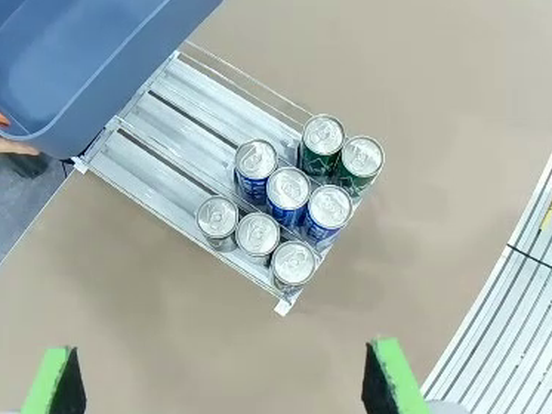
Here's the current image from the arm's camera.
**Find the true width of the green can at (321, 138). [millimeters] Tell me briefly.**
Measured across, the green can at (321, 138) comes to 48 mm.

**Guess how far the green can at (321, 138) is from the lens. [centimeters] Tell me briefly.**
The distance from the camera to the green can at (321, 138) is 62.4 cm.

